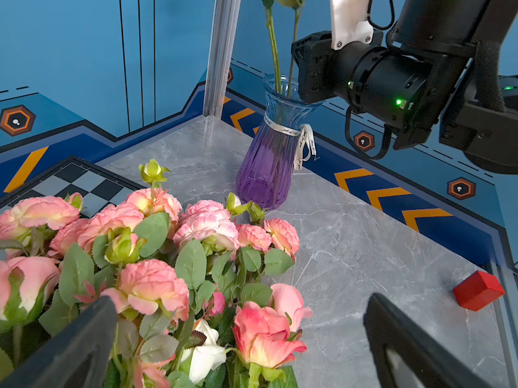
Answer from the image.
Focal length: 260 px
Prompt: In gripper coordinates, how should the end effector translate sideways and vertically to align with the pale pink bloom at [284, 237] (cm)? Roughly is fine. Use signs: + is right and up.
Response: (6, -18)

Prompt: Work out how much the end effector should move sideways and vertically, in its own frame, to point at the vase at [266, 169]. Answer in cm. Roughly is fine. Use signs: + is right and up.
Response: (4, -13)

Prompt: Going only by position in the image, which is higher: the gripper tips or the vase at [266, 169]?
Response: the vase at [266, 169]

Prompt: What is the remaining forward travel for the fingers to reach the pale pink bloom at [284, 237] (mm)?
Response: 237

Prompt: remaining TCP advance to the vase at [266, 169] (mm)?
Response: 337

